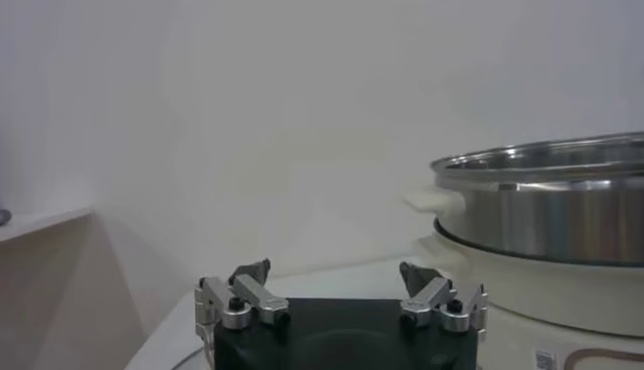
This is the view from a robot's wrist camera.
Pixel (397, 195) is at a depth of 27.3 inches.
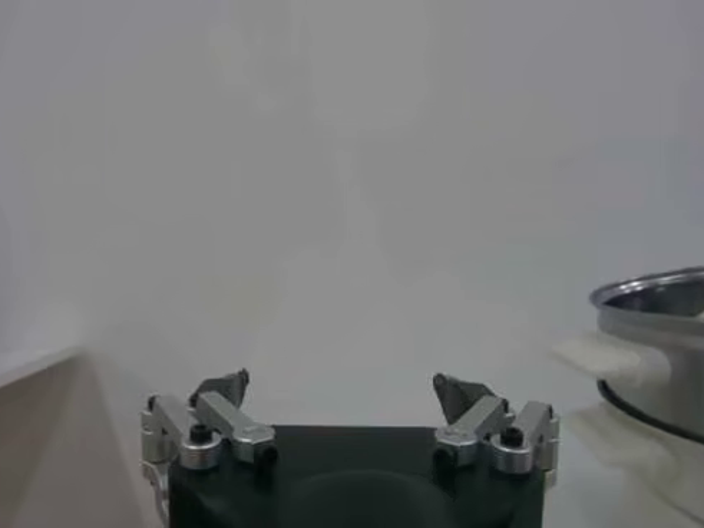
Pixel (440, 165) is at a depth of 26.1 inches.
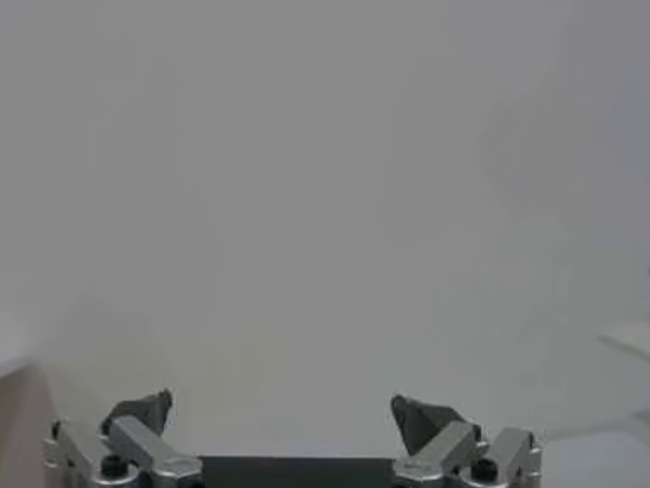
Pixel (55, 219) is at a depth of 26.5 inches.
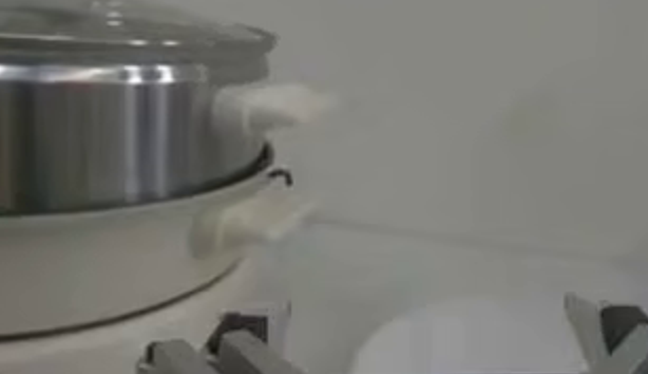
Pixel (370, 197) is at a depth of 29.2 inches.
